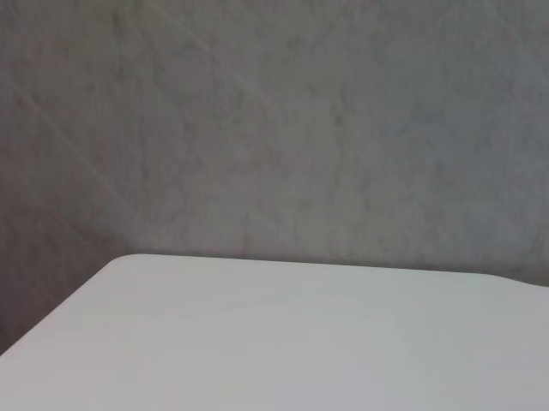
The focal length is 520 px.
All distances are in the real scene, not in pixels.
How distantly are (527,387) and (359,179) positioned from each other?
24.0 centimetres

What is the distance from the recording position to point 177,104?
51.6cm

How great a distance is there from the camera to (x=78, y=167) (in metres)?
0.55

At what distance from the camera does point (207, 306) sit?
1.500ft

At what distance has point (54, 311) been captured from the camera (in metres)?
0.45

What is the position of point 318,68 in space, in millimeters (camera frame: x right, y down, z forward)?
(46, -130, 488)

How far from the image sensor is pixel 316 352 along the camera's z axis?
0.39 m

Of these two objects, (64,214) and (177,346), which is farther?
(64,214)

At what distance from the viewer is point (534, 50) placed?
18.20 inches

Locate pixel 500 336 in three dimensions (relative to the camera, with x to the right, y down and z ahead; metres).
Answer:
(0.183, 0.102, 0.418)

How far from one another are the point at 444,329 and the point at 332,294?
0.338 feet

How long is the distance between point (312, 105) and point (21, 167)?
12.42 inches

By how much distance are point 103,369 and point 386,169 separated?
0.31 metres

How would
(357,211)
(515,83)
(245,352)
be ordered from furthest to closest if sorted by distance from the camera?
1. (357,211)
2. (515,83)
3. (245,352)

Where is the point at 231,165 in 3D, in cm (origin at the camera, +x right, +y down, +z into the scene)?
(-3.8, -4.3, 53.2)

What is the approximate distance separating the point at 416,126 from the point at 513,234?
0.15 metres

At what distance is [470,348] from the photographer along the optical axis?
0.40 meters

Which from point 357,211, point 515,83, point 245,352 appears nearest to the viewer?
point 245,352

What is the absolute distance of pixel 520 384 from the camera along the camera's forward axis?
0.35 m

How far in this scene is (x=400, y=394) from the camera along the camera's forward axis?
0.34 meters

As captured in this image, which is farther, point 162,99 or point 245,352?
point 162,99

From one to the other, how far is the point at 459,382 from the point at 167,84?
364mm

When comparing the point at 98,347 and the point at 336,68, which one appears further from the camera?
the point at 336,68
